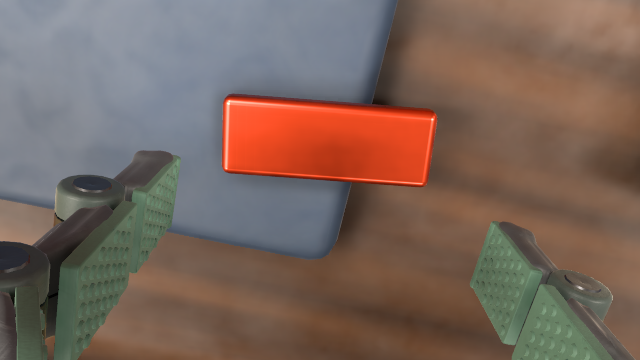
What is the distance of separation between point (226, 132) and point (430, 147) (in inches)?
3.76

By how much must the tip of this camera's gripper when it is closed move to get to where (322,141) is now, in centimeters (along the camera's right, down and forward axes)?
(-0.2, -3.6, 9.3)

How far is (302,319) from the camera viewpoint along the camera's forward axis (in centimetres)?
34.1

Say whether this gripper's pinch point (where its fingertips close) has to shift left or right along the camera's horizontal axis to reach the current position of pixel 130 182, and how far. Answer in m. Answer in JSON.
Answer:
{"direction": "left", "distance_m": 0.053}

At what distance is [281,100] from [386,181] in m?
0.063

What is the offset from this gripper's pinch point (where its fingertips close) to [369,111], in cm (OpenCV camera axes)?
(1.9, -5.0, 8.9)

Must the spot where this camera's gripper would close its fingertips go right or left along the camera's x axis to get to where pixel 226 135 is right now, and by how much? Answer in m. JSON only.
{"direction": "left", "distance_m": 0.047}

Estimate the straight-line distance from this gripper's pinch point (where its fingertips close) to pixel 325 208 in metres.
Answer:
0.118

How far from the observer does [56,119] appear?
0.271 m

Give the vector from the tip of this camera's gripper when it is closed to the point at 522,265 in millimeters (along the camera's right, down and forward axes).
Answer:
(53, 5, -13)

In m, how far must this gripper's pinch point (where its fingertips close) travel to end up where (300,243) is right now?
0.125

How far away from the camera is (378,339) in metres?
0.345

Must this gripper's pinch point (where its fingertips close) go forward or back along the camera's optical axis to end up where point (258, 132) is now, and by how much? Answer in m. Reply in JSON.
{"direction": "forward", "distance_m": 0.092}

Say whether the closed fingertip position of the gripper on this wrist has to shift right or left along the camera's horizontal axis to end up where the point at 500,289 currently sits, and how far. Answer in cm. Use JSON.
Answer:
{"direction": "right", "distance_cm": 4.9}

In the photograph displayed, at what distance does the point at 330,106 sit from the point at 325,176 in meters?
0.034

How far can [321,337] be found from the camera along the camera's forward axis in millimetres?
345

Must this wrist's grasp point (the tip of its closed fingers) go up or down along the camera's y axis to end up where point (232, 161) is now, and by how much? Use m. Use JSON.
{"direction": "up", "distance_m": 0.027}

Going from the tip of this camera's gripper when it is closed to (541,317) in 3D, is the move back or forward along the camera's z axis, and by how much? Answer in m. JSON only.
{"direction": "back", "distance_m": 0.028}

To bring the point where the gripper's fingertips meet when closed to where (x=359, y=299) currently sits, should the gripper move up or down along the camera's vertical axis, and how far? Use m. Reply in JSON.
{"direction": "down", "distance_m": 0.053}

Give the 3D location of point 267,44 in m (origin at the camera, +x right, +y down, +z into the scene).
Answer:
(-0.024, -0.062, 0.259)
